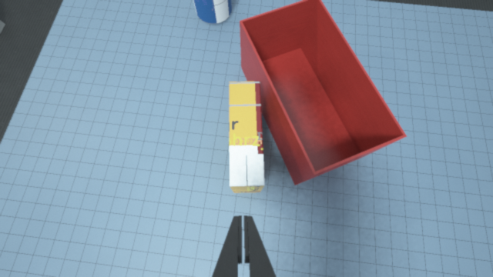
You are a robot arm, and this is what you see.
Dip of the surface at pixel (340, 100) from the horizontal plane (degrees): 90
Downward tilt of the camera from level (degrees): 73
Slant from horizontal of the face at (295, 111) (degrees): 0
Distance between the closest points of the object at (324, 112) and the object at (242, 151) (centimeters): 0.6
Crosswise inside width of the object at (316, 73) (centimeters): 8.7
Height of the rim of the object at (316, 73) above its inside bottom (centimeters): 8.3
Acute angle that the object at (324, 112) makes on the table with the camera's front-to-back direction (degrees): 22
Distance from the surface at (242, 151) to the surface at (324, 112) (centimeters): 14.8
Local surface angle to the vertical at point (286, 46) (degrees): 0
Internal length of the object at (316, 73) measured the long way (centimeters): 16.8
